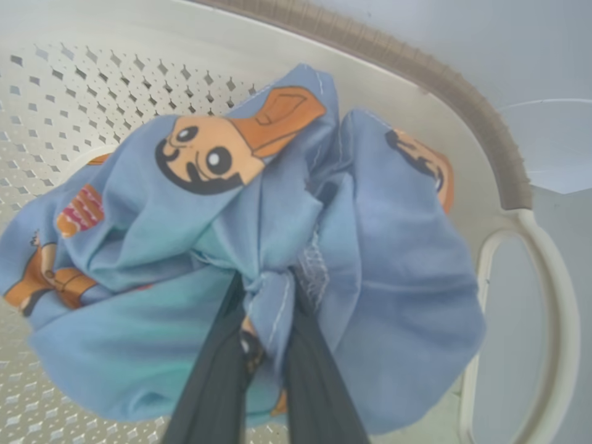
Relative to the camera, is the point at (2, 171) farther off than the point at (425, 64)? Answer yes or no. yes
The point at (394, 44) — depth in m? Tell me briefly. The point at (394, 44) sits 0.127 metres from the camera.
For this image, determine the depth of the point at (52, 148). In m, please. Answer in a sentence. From the lens, the point at (52, 148) is about 0.185 metres away.
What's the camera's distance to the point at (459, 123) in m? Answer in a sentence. The range from the camera to the point at (459, 123) is 0.136 metres.
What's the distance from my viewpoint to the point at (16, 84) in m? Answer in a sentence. From the lens, the point at (16, 84) is about 0.143 metres away.
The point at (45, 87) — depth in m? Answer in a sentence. The photo places the point at (45, 87) at a depth of 0.154 metres.
